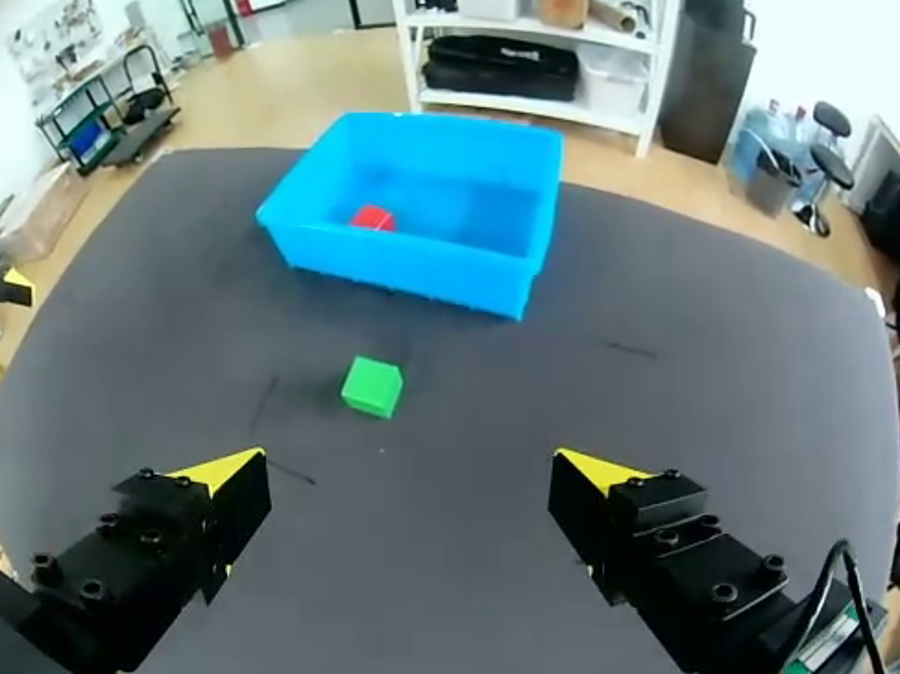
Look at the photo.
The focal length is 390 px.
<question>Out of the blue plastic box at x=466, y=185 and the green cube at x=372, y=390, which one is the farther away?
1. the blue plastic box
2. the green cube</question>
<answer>1</answer>
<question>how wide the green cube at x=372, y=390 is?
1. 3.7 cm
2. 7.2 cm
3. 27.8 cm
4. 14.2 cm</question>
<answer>1</answer>
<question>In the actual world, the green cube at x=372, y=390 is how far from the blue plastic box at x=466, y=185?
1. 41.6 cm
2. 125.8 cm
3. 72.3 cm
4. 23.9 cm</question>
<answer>4</answer>
